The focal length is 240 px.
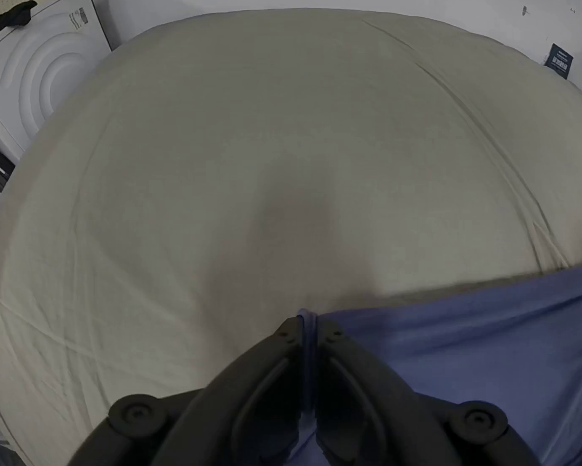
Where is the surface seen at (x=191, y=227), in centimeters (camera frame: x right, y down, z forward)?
(-7.1, -0.3, 16.2)

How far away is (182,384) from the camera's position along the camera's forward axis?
0.12m

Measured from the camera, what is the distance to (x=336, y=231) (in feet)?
0.49

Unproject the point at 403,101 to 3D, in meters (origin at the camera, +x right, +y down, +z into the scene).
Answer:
(0.118, -0.140, 0.209)

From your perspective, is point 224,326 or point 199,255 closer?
point 224,326

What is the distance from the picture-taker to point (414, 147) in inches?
7.01

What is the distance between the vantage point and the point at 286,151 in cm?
18.6

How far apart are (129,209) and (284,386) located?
0.19 metres

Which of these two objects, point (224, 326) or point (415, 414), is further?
point (224, 326)

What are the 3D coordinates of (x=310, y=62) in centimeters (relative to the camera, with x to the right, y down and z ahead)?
(2.2, -22.6, 26.2)

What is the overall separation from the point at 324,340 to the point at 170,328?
3.97 inches

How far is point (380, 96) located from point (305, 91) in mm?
82

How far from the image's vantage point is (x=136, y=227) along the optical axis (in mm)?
167

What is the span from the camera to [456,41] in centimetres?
34.1

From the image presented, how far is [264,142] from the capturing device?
19.3 cm

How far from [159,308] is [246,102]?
209 mm

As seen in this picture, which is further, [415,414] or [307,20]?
[307,20]

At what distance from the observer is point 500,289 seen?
0.12 metres

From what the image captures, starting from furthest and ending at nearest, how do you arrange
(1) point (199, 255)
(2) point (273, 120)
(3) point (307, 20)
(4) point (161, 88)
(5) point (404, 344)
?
1. (3) point (307, 20)
2. (4) point (161, 88)
3. (2) point (273, 120)
4. (1) point (199, 255)
5. (5) point (404, 344)

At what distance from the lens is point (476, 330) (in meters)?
0.11

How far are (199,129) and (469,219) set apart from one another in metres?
0.25

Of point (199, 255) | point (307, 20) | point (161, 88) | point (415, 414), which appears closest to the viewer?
point (415, 414)

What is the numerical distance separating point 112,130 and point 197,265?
9.81 inches
